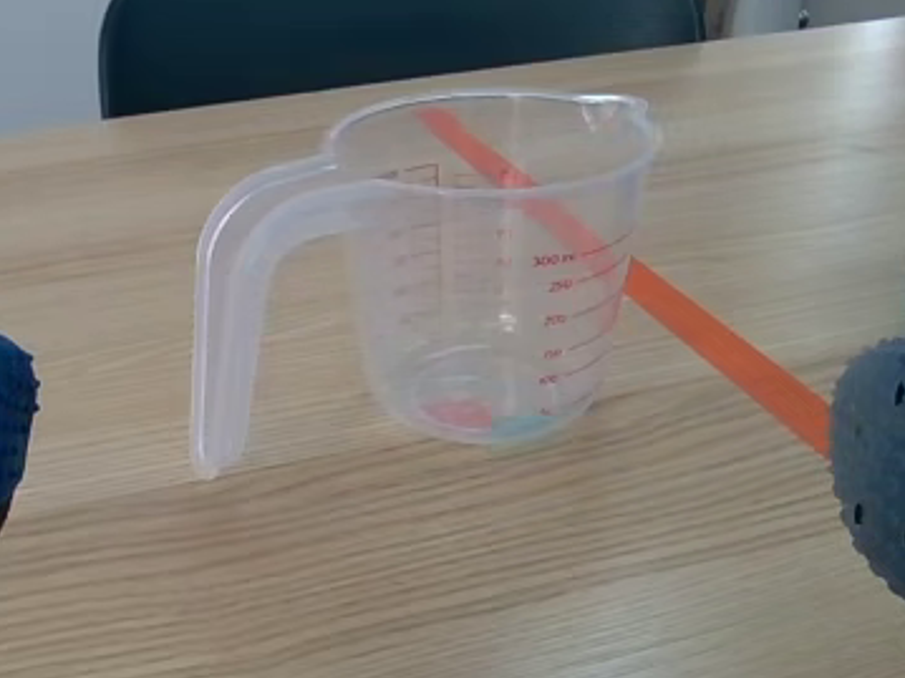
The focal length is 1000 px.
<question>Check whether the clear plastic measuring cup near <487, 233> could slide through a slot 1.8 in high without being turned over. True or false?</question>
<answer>False.</answer>
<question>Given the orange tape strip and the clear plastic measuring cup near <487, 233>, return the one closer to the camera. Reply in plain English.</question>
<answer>The clear plastic measuring cup is nearer.</answer>
